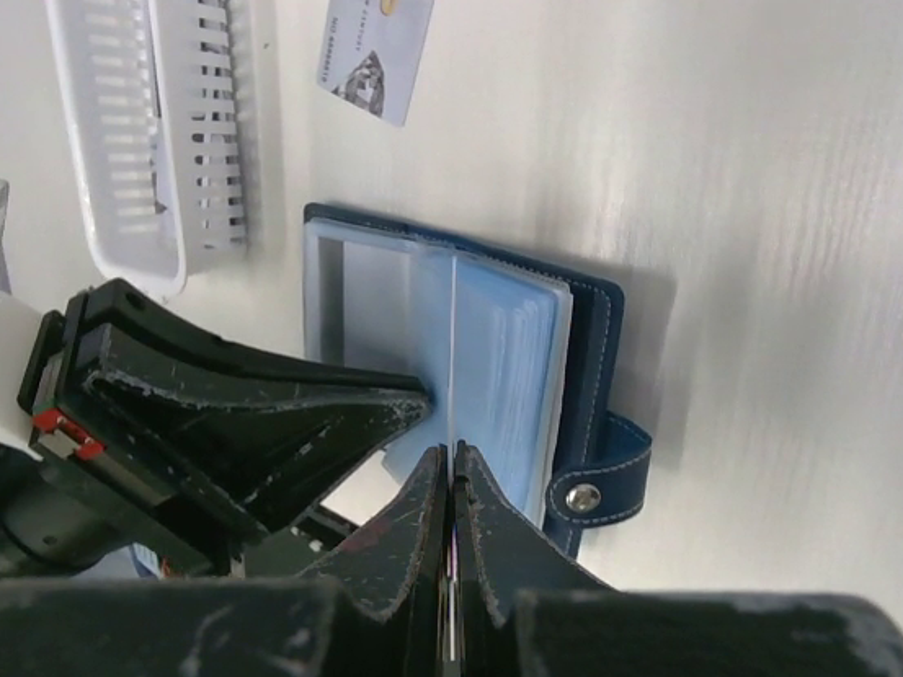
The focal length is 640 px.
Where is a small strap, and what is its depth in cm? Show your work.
Position in the image: (618, 459)
Edge pixels: (570, 526), (645, 434)
Size in the image = sqrt((645 - 570)^2 + (526 - 434)^2) = 119 px
Physical size ≈ 3.7 cm
Distance = focal length * physical size / size in the image = 640 * 3.7 / 119 = 19.9 cm
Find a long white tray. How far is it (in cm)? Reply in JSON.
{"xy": [144, 124], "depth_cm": 35.1}
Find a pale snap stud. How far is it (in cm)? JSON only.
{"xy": [578, 498], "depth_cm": 18.9}
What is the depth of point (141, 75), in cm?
34.3
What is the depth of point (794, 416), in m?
0.178
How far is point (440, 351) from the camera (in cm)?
24.3
